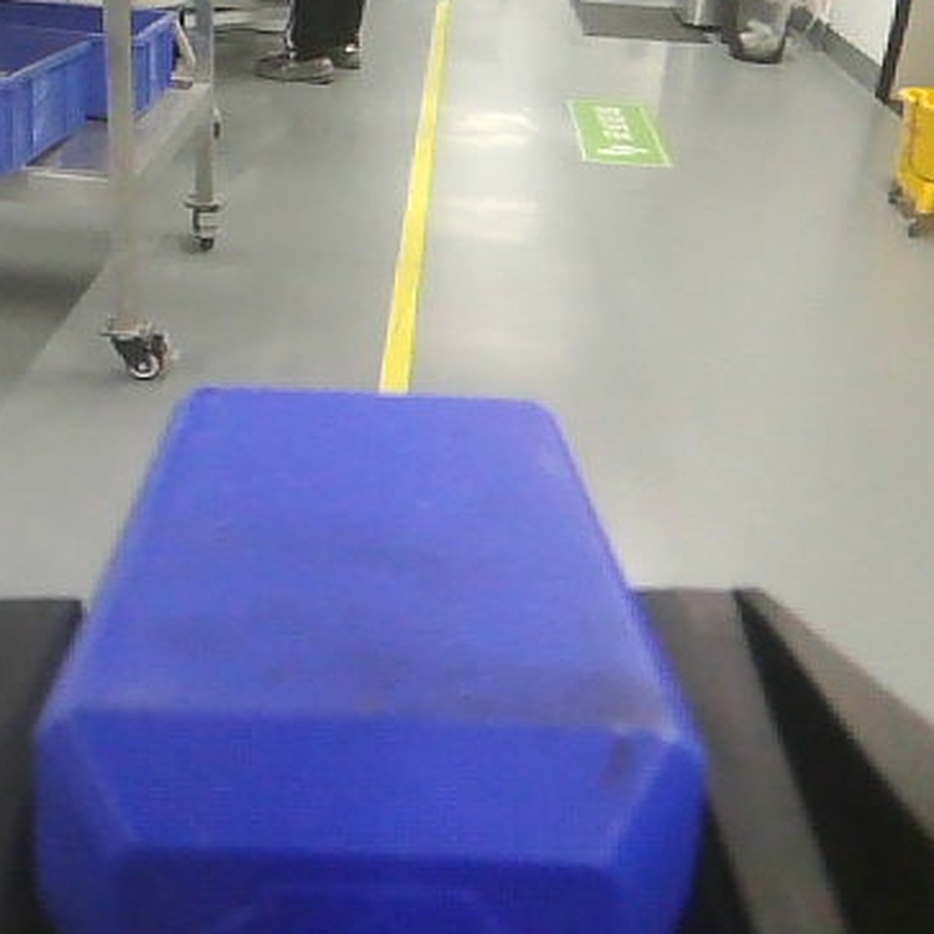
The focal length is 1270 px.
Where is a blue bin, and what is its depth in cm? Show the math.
Position in the image: (368, 735)
Edge pixels: (55, 690), (676, 690)
Apparent size = 676 - 55 = 621 px
True size ≈ 3.8 cm
Distance = focal length * true size / apparent size = 1270 * 3.8 / 621 = 7.8 cm
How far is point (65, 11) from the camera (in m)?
2.534
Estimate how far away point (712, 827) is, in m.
0.084
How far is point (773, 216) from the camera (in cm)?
306.8
